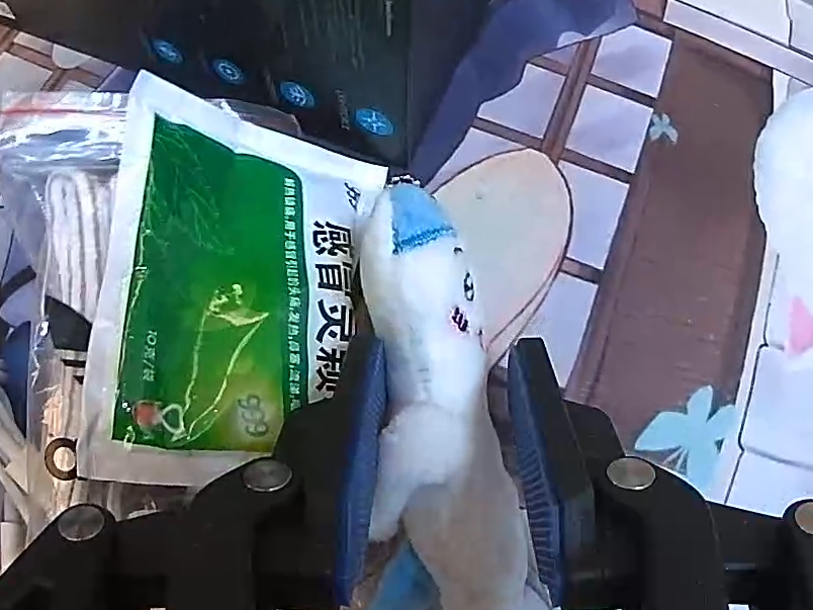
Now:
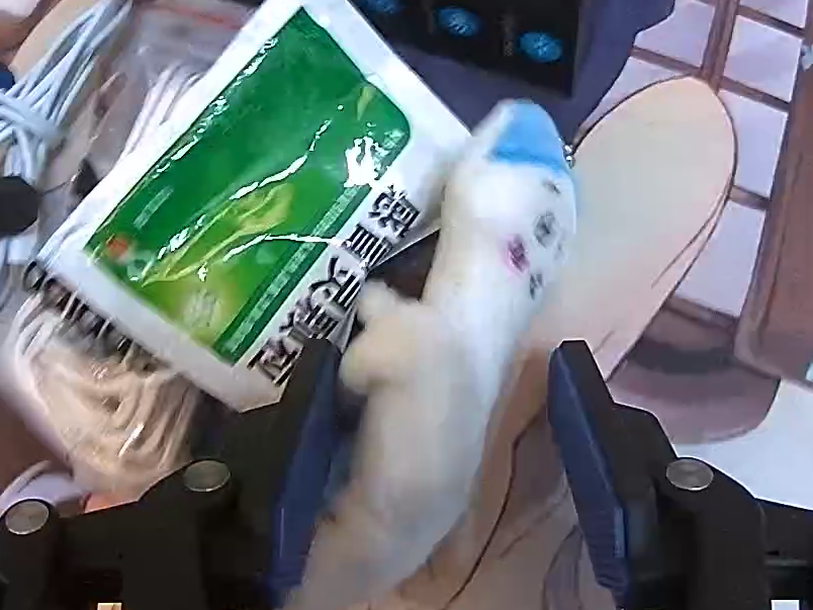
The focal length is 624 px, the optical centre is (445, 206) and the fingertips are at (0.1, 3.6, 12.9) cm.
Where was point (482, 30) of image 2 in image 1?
[319, 104]
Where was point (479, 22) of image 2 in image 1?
[316, 97]
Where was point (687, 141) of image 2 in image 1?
[518, 214]
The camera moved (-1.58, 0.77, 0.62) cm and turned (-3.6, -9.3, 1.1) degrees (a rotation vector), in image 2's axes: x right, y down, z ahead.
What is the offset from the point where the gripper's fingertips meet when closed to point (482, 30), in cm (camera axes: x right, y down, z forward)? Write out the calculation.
Same point in image 1: (319, 104)
Lens distortion: small
With the camera's turn undone = (319, 104) rotated by (3.6, 9.3, -1.1) degrees = (419, 67)
Shift in x = 419 − 482 = -63 px
Pixels from centre = 419 − 445 = -26 px
Depth = (focal length × move right − pixels from centre × move ahead) ÷ shift = (624 × (-1.58) − (-26) × 0.62) ÷ (-63) = (-985.92 − (-16.12)) ÷ (-63) = -969.8 ÷ (-63) = 15.4 cm
Right of the camera ≈ 0.9 cm
Down from the camera ≈ -4.5 cm
From the fingertips = (right, down, depth) − fingertips = (0.9, -4.5, 15.4) − (0.1, 3.6, 12.9) = (0.8, -8.1, 2.5) cm
Between the fingers? no
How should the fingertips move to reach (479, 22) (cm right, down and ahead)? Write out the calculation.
Same point in image 1: (316, 97)
Lens distortion: too large to triangulate
Depth by eye ≈ 14.2 cm
Right of the camera = (x − centre x) × depth ÷ focal length = (479 − 445) × 14.2 ÷ 624 = 0.8 cm
Down from the camera = (y − centre y) × depth ÷ focal length = (22 − 206) × 14.2 ÷ 624 = -4.2 cm
From the fingertips = (right, down, depth) − fingertips = (0.8, -4.2, 14.2) − (0.1, 3.6, 12.9) = (0.7, -7.8, 1.3) cm
Between the fingers? no
